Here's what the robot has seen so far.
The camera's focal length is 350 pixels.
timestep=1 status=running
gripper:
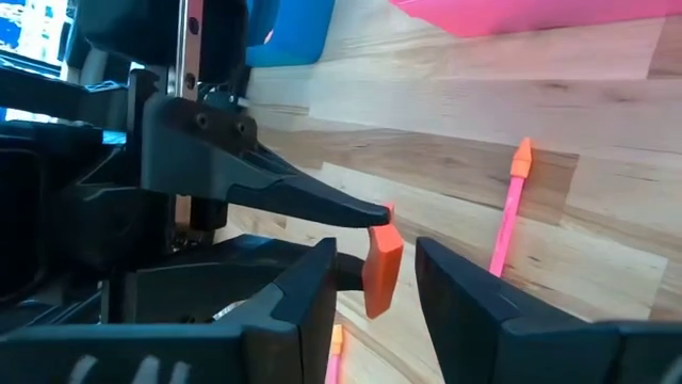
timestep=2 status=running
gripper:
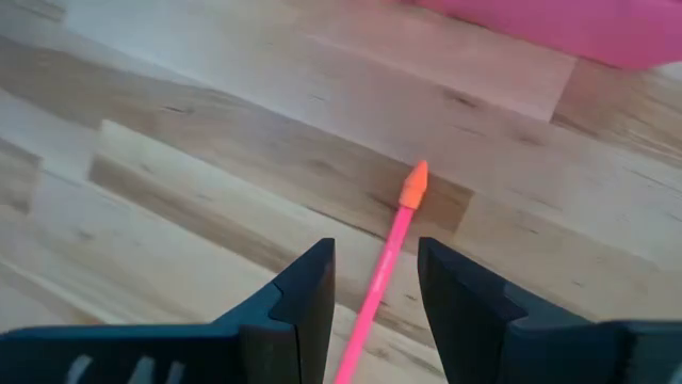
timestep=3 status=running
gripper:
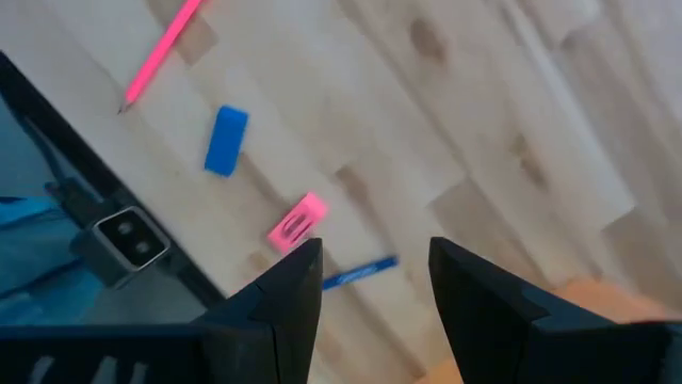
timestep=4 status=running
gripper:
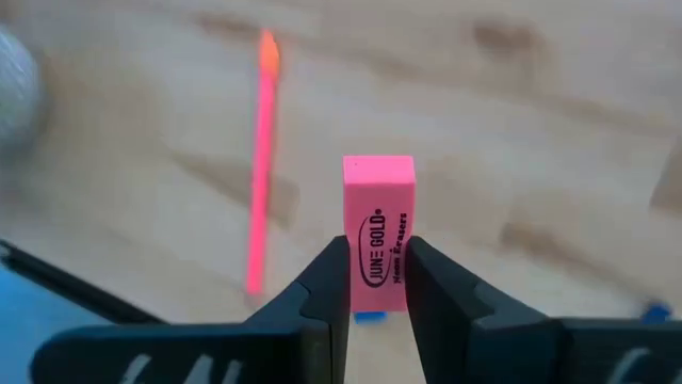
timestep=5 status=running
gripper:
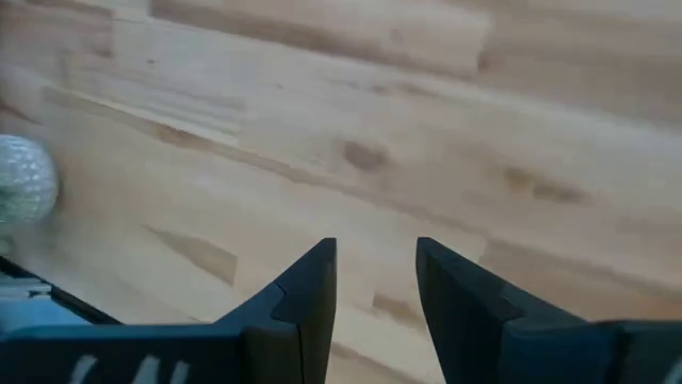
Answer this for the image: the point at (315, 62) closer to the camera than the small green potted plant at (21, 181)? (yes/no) Yes
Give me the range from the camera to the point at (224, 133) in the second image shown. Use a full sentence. The distance between the lens and the point at (224, 133) in the second image shown is 207 mm.
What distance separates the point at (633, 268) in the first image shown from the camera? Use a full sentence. As far as I can tell, the point at (633, 268) in the first image shown is 177 mm from the camera.
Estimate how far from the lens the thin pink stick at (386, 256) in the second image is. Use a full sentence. The range from the camera to the thin pink stick at (386, 256) in the second image is 187 mm.
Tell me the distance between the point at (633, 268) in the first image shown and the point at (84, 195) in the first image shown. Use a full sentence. Going straight from the point at (633, 268) in the first image shown to the point at (84, 195) in the first image shown covers 243 mm.
